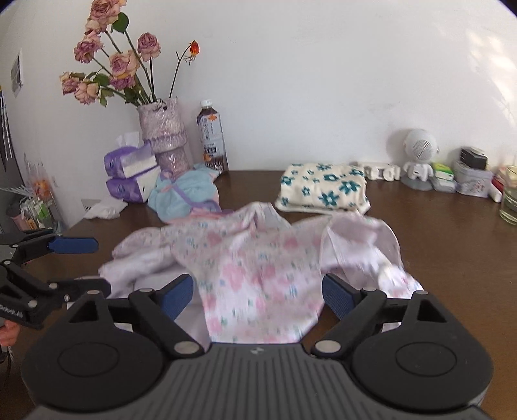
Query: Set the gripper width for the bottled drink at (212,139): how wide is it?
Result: Approximately 6.1 centimetres
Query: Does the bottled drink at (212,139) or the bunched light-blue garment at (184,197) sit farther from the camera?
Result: The bottled drink
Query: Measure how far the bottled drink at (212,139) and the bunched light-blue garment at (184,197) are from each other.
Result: Approximately 19.5 centimetres
